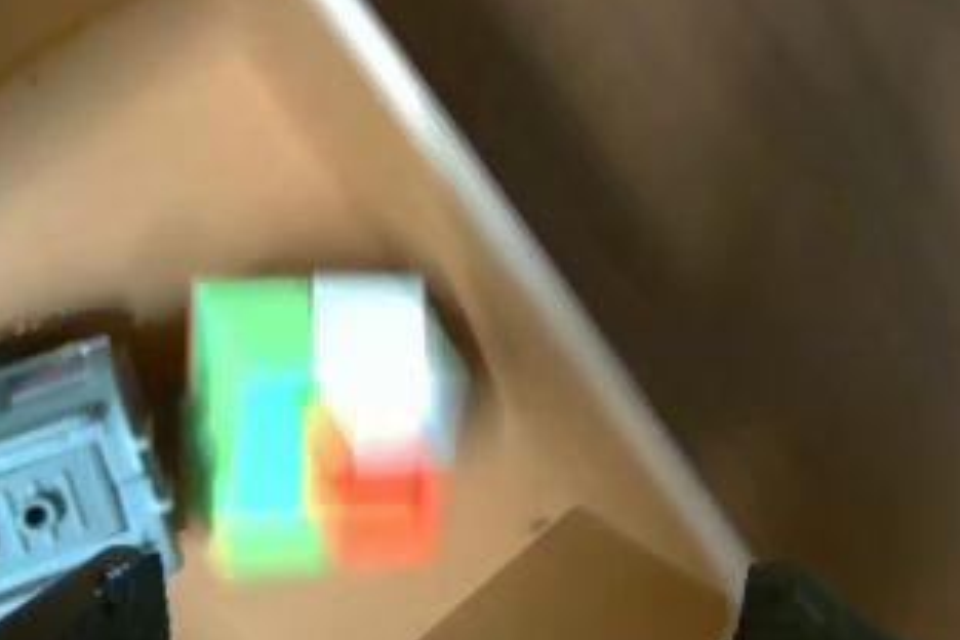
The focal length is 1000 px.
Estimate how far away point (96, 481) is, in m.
0.189
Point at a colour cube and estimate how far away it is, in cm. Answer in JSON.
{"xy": [327, 383], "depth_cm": 21.1}
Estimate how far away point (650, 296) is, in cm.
29.4
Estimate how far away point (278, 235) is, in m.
0.263
